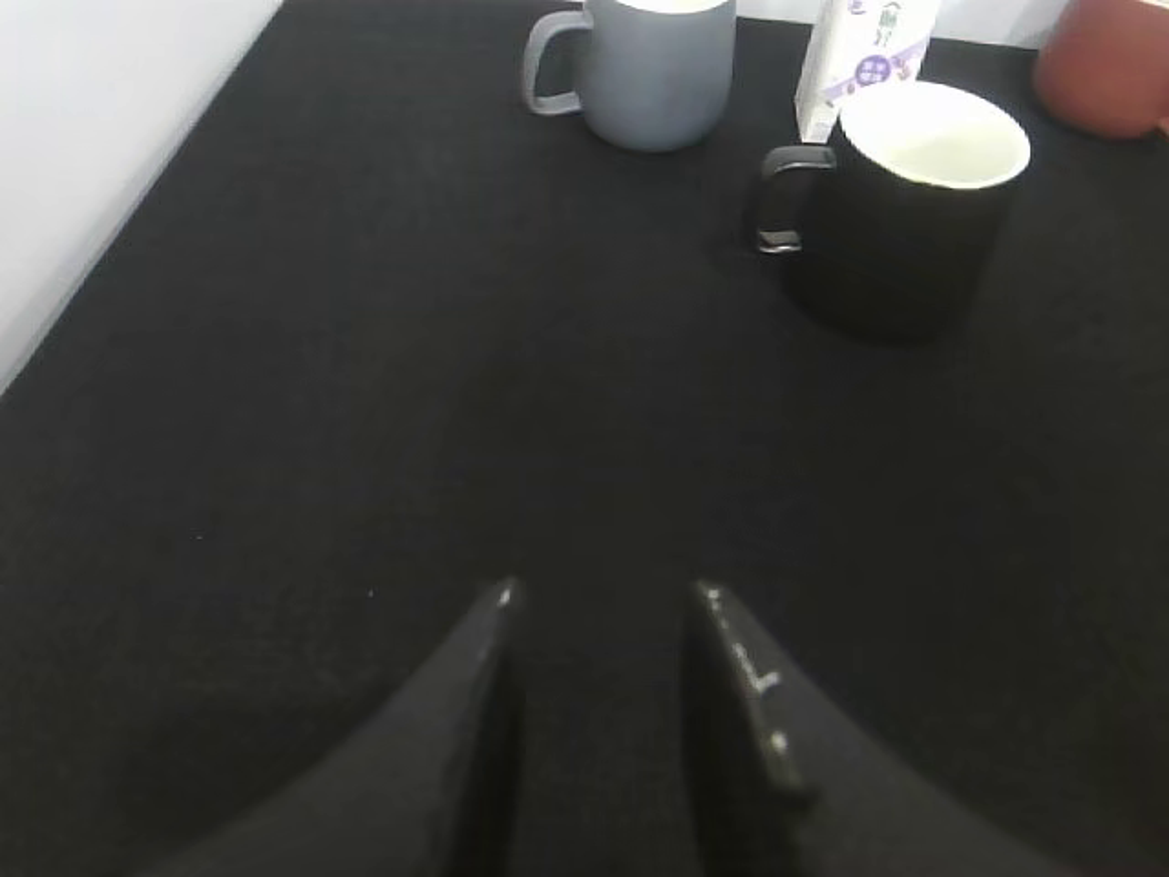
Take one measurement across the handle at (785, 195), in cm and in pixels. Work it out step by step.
Actual size ≈ 5.6 cm
Edges: (761, 250), (808, 145)
Size in pixels = √((808 - 761)² + (250 - 145)²) = 115 px
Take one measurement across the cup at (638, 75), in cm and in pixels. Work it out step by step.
Actual size ≈ 11.4 cm
Edges: (523, 75), (731, 75)
Size in pixels = 731 - 523 = 208 px
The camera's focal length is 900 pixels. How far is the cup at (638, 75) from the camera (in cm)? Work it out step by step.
Depth = focal length × actual size / size in pixels = 900 × 11.4 / 208 = 49.3 cm
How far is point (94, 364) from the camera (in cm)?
37.4
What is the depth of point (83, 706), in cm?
28.0
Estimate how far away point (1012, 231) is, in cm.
47.7
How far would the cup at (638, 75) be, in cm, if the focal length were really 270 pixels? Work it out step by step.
Depth = focal length × actual size / size in pixels = 270 × 11.4 / 208 = 14.8 cm
